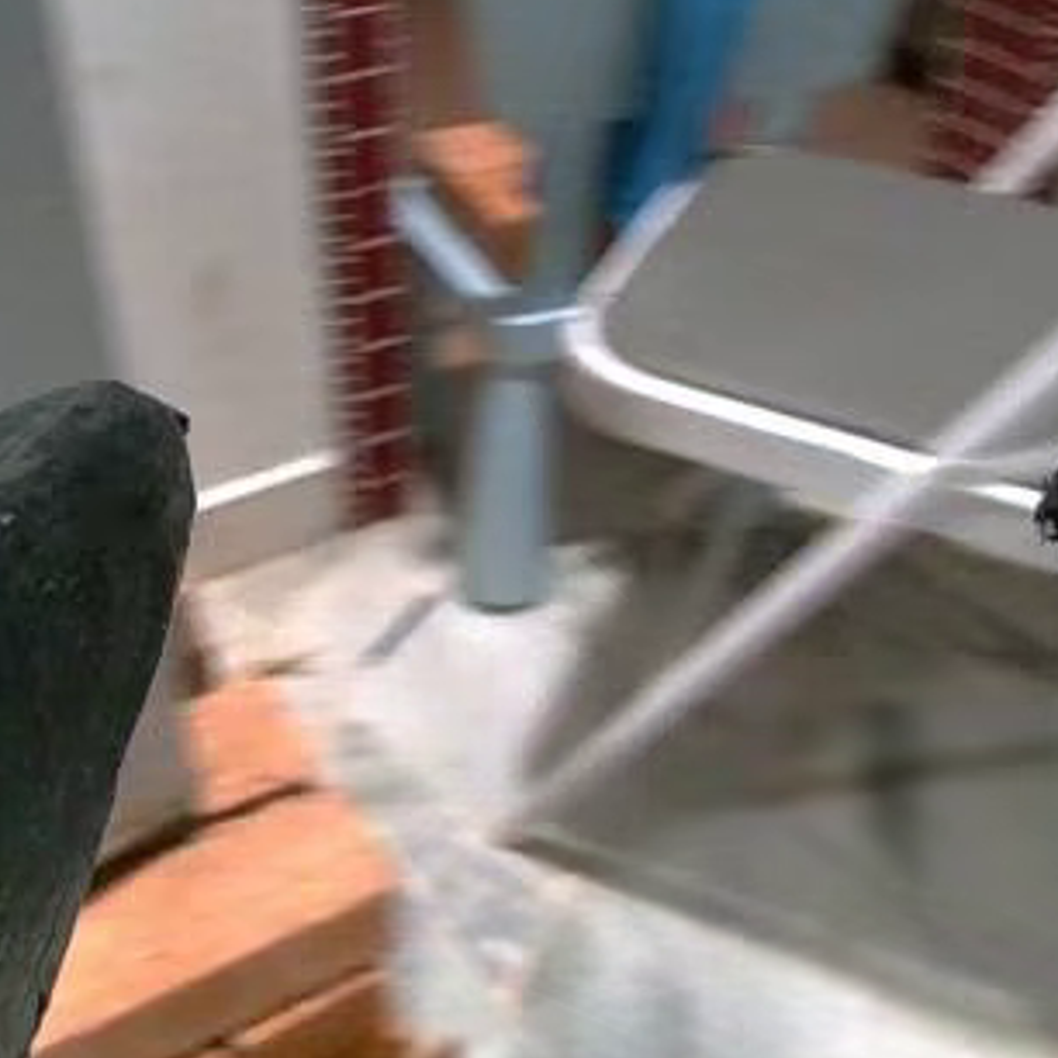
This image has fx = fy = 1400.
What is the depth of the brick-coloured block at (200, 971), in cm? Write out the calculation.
Real size ~ 10.4 cm
Edge pixels: (146, 863), (231, 1033)
Size in the image = sqrt((231 - 146)**2 + (1033 - 863)**2) = 190 px
Depth = focal length * real size / size in the image = 1400 * 10.4 / 190 = 76.6 cm
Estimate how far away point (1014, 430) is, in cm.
71.6
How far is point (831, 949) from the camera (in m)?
0.964
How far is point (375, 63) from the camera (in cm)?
109.6
